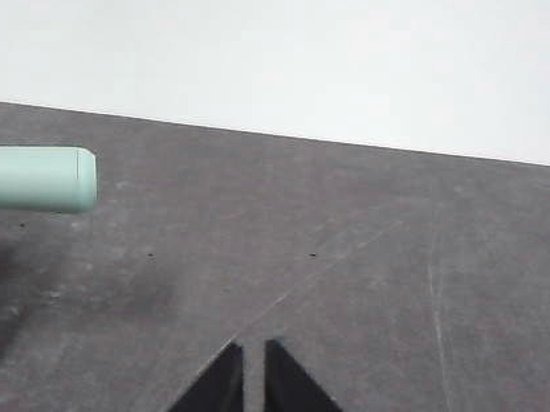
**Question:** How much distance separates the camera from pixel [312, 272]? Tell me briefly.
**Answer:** Somewhere near 45.6 centimetres.

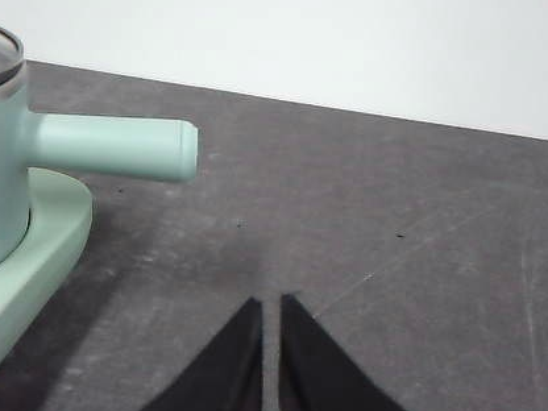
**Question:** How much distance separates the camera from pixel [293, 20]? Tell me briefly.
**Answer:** Somewhere near 69.4 centimetres.

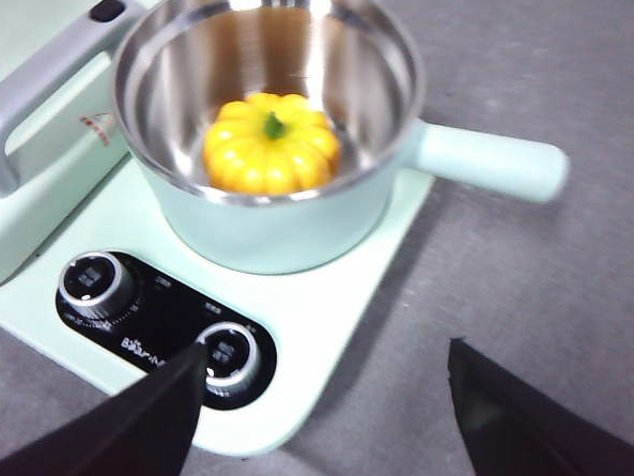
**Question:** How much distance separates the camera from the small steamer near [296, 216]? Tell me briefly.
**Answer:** Somewhere near 22.8 centimetres.

